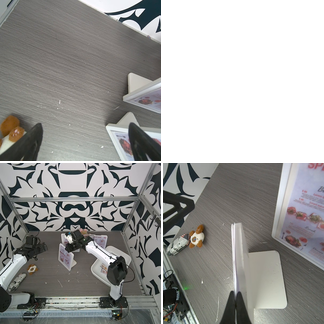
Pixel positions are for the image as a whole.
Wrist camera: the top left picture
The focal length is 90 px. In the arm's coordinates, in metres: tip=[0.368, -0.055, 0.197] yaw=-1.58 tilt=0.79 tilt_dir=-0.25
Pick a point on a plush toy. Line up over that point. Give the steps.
Plush toy: at (8, 132)
Where the gripper would land: (69, 114)
Offset right in the picture: about -0.139 m
Offset up in the picture: about -0.034 m
Picture right, in the arm's axes = (cos(yaw), sin(yaw)) = (cos(-1.58), sin(-1.58)) = (-0.009, -1.000)
Picture up, in the arm's axes = (-sin(yaw), cos(yaw)) = (1.000, -0.009)
Move = offset right * picture right + offset up * picture up = -0.139 * (-0.009, -1.000) + (-0.034) * (1.000, -0.009) = (-0.033, 0.139) m
New position = tip + move = (0.368, -0.055) + (-0.033, 0.139) = (0.335, 0.084) m
Length of the move = sqrt((-0.033)^2 + 0.139^2) = 0.143 m
Already lined up (within 0.02 m)? 0.143 >= 0.02, so no
